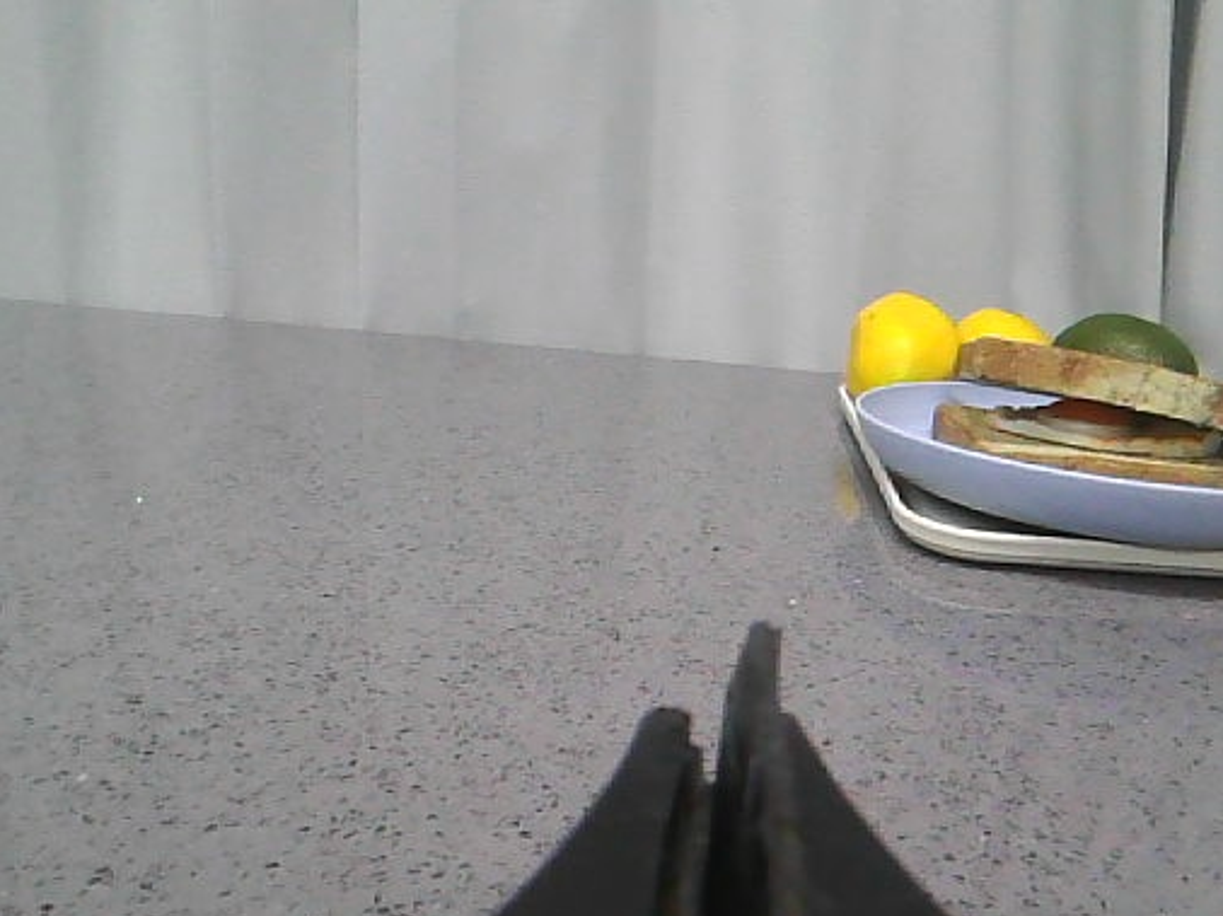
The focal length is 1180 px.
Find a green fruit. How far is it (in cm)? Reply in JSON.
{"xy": [1120, 337], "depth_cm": 65.9}
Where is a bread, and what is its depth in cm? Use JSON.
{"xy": [1016, 363], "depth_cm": 49.9}
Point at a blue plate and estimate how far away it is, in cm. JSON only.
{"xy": [1156, 506], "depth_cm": 43.9}
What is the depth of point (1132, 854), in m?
0.292
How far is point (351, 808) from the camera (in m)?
0.282
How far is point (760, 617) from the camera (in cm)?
40.3
